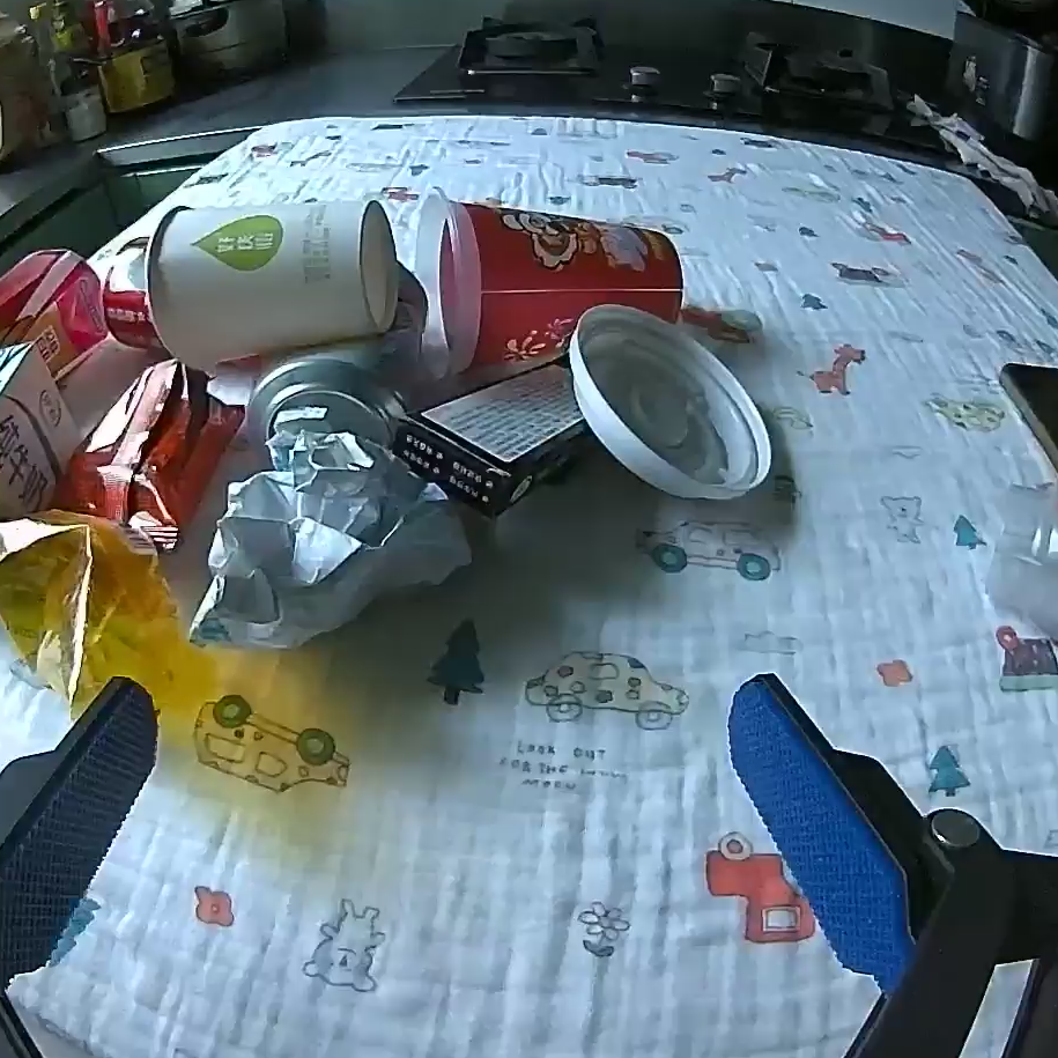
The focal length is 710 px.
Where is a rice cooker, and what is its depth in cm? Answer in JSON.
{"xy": [230, 22], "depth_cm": 98.3}
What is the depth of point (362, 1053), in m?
0.140
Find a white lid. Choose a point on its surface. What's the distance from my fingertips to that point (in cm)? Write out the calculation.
Where the fingertips would meet: at (443, 680), depth ≈ 12.9 cm
White lid: at (655, 392), depth ≈ 28.1 cm
Ahead = object depth − fingertip depth = 28.1 − 12.9 = 15.2 cm
Right of the fingertips ≈ 8.8 cm
Down from the fingertips ≈ -7.4 cm
Distance = √(ahead² + right² + down²) = √(15.2² + 8.8² + (-7.4)²) = 19.1 cm
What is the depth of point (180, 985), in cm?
15.4
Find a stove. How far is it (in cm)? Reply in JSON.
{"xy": [564, 68], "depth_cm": 84.3}
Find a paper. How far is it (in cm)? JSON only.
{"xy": [333, 527], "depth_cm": 21.1}
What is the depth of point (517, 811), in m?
0.190
